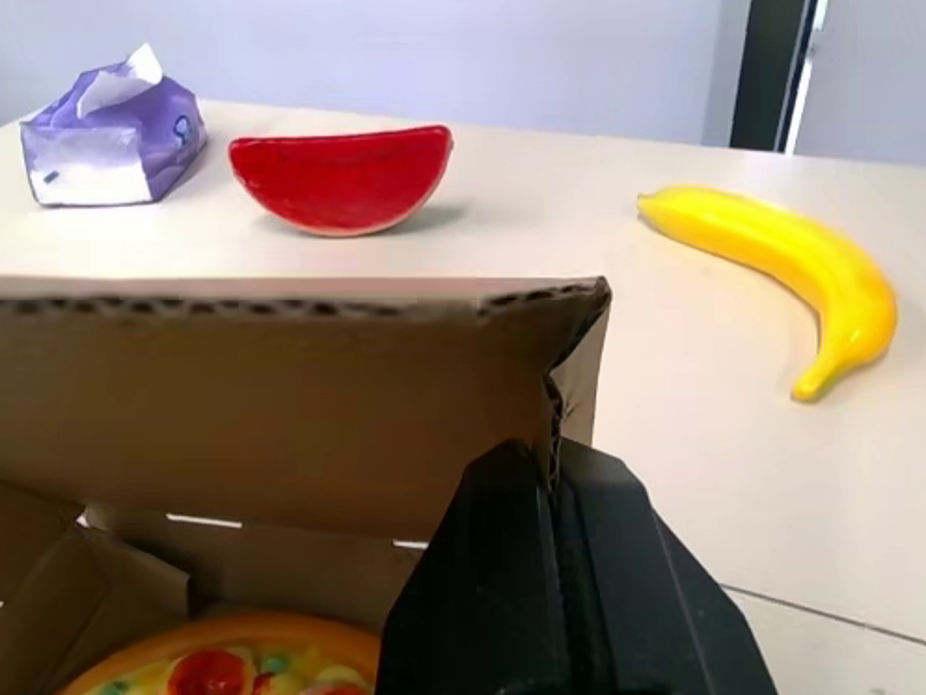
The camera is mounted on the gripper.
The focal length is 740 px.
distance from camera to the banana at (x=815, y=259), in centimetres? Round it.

39 centimetres from the camera.

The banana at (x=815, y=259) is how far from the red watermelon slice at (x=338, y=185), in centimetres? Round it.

It comes to 29 centimetres.

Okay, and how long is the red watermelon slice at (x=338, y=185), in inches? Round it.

About 5 inches, I think.

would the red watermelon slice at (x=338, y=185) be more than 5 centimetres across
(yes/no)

yes

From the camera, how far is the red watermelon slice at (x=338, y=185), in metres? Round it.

Roughly 0.47 metres.

